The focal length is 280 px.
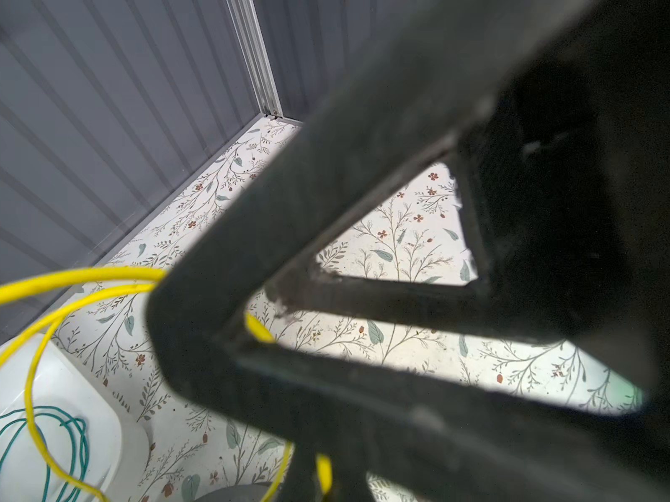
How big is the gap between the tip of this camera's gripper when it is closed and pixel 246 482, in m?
0.271

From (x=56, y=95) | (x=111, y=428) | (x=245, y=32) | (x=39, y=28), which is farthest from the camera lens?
(x=245, y=32)

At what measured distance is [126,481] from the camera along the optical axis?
10.44 inches

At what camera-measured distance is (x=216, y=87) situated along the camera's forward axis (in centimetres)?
58.7

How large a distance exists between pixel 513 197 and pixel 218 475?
0.360 m

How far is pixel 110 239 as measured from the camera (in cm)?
50.5

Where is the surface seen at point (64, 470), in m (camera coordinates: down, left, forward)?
(0.229, 0.302, 0.301)

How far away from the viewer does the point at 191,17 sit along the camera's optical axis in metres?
0.499

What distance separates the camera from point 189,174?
0.602 metres

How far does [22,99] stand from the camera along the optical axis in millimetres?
354

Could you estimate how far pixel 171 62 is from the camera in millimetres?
494

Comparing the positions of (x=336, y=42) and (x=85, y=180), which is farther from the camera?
(x=336, y=42)

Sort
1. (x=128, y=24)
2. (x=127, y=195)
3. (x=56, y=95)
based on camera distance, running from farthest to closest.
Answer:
(x=127, y=195) → (x=128, y=24) → (x=56, y=95)

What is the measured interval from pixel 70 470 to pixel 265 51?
72.7 cm

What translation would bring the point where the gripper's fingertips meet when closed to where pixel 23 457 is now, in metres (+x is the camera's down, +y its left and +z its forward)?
(0.175, 0.359, 0.218)

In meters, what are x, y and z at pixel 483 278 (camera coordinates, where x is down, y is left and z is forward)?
(0.007, -0.040, 0.079)

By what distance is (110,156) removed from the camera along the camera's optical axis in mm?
461

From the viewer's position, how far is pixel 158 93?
494 mm

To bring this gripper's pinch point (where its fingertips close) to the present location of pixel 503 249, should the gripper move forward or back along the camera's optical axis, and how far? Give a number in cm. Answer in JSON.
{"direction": "back", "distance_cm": 1.8}

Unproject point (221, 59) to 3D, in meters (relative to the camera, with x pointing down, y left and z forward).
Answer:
(-0.372, 0.237, 0.577)

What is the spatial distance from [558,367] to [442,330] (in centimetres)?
32.7

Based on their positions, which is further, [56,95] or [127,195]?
[127,195]

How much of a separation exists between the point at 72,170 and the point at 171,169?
0.539ft

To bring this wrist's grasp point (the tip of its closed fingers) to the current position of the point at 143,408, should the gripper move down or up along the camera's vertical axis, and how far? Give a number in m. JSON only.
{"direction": "down", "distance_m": 0.129}

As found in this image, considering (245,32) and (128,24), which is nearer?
(128,24)

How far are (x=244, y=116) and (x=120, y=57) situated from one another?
27.7 centimetres

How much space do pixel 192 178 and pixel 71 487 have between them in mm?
474
